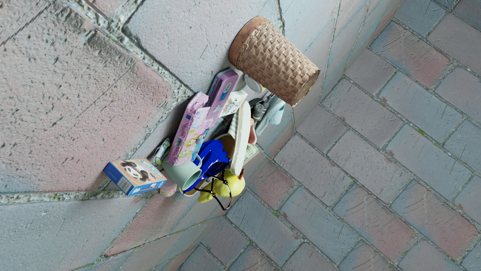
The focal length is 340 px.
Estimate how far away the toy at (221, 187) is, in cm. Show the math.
Edges: (199, 193), (245, 183)
Real size ~ 17.2 cm
Size in the image = sqrt((245 - 199)**2 + (193 - 183)**2) = 47 px
Depth = focal length * real size / size in the image = 340 * 17.2 / 47 = 124.4 cm
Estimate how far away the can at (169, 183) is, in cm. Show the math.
Edges: (164, 170), (164, 196)
Real size ~ 8.5 cm
Size in the image = 196 - 170 = 26 px
Depth = focal length * real size / size in the image = 340 * 8.5 / 26 = 111.2 cm
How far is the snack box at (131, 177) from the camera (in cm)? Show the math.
Edges: (108, 177), (165, 177)
Real size ~ 14.1 cm
Size in the image = 165 - 108 = 57 px
Depth = focal length * real size / size in the image = 340 * 14.1 / 57 = 84.1 cm
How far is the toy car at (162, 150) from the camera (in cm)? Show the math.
Edges: (168, 137), (154, 166)
Real size ~ 8.7 cm
Size in the image = sqrt((168 - 154)**2 + (166 - 137)**2) = 32 px
Depth = focal length * real size / size in the image = 340 * 8.7 / 32 = 92.4 cm
